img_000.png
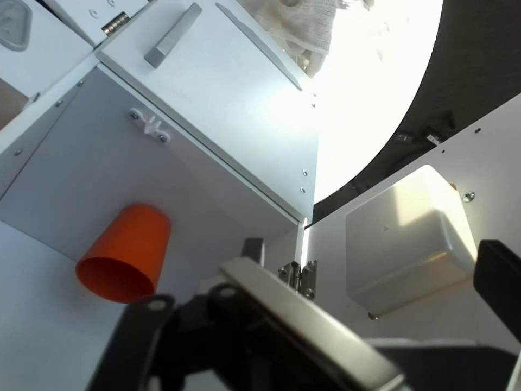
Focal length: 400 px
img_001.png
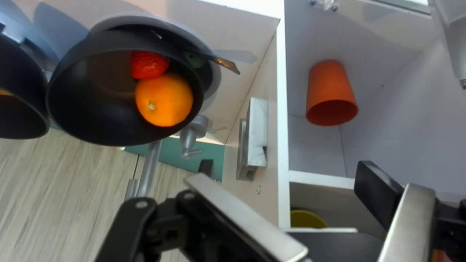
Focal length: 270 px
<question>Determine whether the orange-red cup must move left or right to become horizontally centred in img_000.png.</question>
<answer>right</answer>
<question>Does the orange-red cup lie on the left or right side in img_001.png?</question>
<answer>right</answer>
